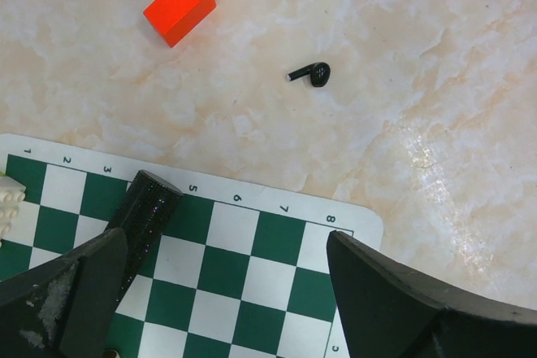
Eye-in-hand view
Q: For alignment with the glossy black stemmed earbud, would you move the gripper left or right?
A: My answer: right.
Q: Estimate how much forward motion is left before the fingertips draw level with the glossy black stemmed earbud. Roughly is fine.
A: 160 mm.
